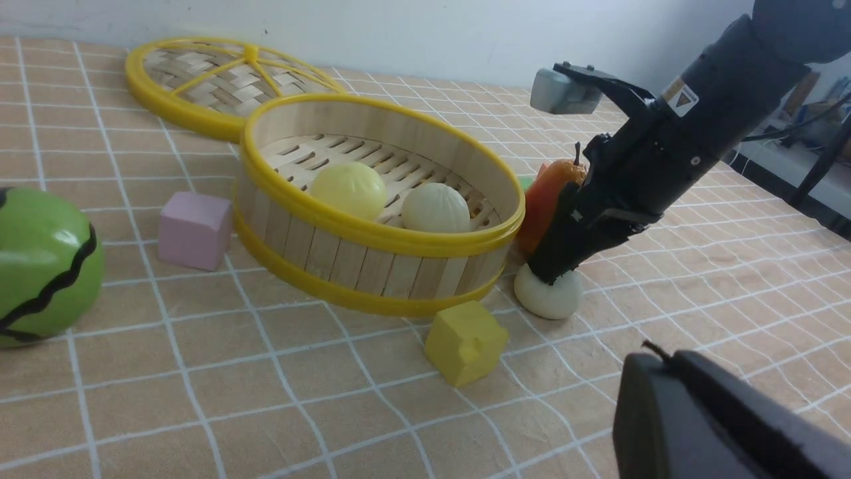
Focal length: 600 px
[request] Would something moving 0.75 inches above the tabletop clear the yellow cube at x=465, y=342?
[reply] No
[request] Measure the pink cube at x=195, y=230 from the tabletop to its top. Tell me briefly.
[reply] It's 1.4 inches tall.
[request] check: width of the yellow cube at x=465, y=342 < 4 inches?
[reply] Yes
